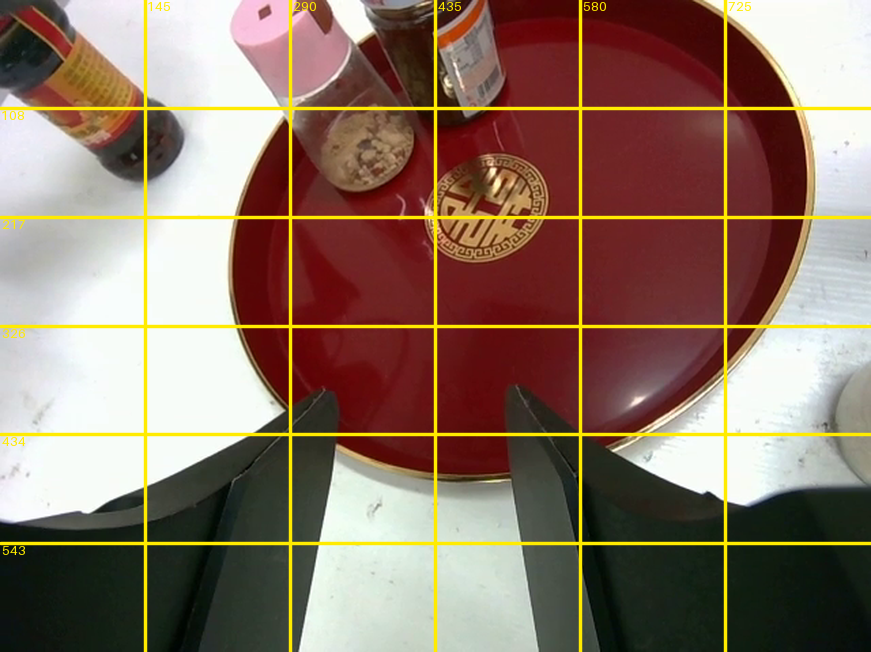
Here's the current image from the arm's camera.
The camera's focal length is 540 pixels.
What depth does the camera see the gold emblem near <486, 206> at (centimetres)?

Roughly 29.8 centimetres from the viewpoint.

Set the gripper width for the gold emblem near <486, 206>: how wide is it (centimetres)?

My estimate is 7.0 centimetres.

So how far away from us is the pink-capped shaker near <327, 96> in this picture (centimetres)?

I'd estimate 27.2 centimetres.

